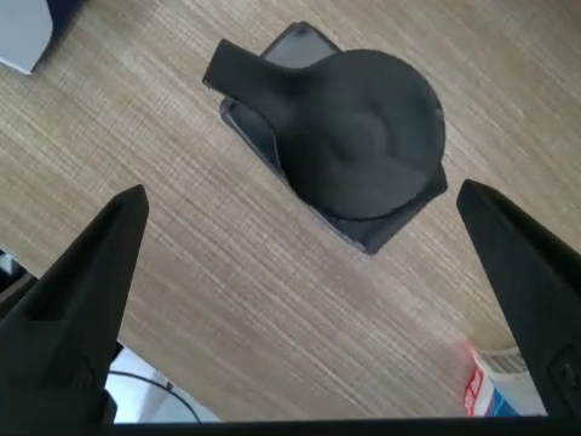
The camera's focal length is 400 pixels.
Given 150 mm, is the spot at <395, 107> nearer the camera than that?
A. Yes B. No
A. Yes
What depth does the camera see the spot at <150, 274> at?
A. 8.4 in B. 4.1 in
A. 8.4 in
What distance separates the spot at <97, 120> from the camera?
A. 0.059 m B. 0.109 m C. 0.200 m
C. 0.200 m
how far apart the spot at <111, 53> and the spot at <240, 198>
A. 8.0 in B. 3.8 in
B. 3.8 in
